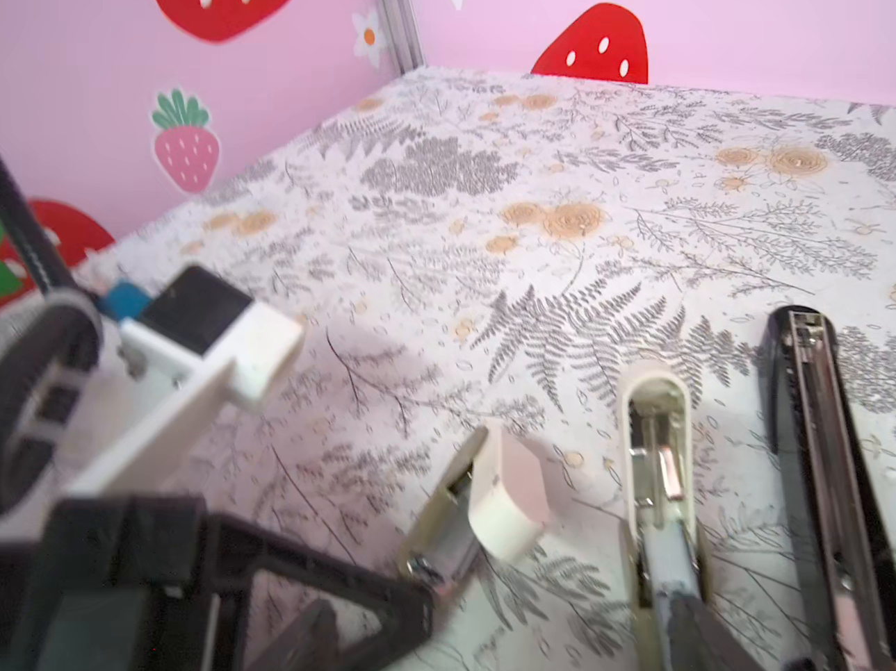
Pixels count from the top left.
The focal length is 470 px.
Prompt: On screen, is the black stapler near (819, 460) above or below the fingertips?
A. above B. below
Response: A

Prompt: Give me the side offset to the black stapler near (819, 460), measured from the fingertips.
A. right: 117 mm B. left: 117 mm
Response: A

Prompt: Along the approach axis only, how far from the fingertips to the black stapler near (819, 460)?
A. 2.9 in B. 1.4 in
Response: A

